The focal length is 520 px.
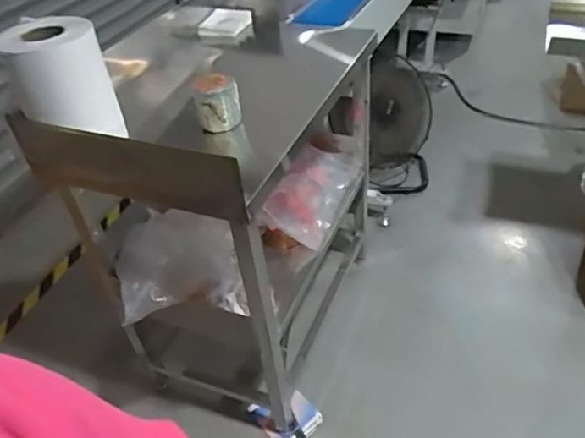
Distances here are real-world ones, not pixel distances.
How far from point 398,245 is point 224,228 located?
0.846 metres

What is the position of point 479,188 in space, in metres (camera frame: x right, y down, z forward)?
(0.834, -0.134, 2.277)

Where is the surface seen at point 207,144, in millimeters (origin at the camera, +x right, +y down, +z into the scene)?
(-178, -157, 1089)

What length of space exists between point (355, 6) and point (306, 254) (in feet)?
2.617

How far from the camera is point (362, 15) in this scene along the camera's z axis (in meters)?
1.648

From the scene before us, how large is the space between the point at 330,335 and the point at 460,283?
0.508 metres

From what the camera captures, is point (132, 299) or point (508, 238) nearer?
point (132, 299)

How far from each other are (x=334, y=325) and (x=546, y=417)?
681 mm

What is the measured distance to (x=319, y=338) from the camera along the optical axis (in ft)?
5.574

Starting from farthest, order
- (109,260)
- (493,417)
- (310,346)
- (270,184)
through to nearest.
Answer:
(310,346) > (493,417) > (109,260) > (270,184)

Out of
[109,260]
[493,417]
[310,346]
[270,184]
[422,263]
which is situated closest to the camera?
[270,184]

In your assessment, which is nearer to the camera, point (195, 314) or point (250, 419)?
point (195, 314)

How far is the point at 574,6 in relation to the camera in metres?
1.454

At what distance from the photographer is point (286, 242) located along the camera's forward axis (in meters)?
1.429

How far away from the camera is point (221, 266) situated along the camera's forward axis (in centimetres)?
132.7

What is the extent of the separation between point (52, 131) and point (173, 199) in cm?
24.1

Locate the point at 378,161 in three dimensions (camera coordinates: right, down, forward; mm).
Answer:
(433, -291, 2575)

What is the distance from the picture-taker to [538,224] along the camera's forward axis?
6.669 ft

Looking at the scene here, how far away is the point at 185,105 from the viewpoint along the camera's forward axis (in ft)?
3.395

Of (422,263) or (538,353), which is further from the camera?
(422,263)

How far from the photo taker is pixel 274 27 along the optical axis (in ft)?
5.142

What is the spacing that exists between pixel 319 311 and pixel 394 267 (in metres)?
0.348

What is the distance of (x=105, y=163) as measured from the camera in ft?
3.115
